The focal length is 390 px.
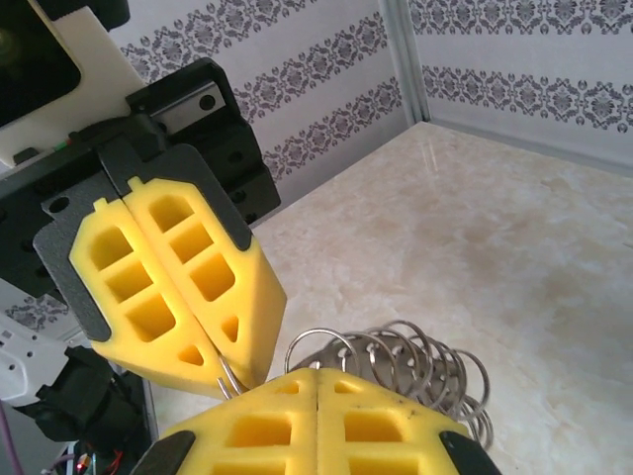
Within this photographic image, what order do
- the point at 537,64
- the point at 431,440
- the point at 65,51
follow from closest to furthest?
the point at 431,440 → the point at 65,51 → the point at 537,64

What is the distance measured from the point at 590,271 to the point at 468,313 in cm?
14.6

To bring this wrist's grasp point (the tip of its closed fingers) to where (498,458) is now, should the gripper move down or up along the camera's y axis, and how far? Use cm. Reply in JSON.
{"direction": "down", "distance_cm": 15.8}

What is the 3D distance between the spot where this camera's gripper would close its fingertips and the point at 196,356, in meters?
0.04

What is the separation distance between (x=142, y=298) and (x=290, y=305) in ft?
1.60

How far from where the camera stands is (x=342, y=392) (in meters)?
0.08

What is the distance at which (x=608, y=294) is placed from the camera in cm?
41.7

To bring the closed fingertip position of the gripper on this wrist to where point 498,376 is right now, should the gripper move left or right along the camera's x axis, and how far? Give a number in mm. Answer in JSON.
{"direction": "right", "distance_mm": 186}

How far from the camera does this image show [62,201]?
0.12 meters

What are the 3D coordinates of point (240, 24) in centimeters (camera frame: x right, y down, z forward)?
(-13.1, -37.4, 66.5)

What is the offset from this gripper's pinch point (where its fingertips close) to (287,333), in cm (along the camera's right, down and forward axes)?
(-4.2, 9.4, 45.1)

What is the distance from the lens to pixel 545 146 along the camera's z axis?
0.66 m

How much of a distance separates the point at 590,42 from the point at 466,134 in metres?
0.26

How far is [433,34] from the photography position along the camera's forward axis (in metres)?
0.74

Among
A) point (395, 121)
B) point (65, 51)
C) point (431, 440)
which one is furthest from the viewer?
point (395, 121)

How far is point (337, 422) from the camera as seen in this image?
67mm

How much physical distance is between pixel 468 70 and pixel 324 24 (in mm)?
283

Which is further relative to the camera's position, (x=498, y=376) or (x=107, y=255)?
(x=498, y=376)

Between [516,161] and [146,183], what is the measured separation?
659 mm

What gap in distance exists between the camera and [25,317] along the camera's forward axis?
696 millimetres

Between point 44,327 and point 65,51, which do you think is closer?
point 65,51

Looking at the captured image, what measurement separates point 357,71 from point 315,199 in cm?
28.1

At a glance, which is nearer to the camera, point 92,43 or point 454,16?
point 92,43

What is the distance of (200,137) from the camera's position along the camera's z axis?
15.0 cm

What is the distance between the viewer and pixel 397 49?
2.659 ft

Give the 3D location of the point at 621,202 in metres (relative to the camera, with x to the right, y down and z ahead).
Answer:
(0.396, -0.051, 0.500)

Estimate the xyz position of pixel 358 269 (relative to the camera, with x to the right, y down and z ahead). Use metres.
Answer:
(0.063, 0.042, 0.588)
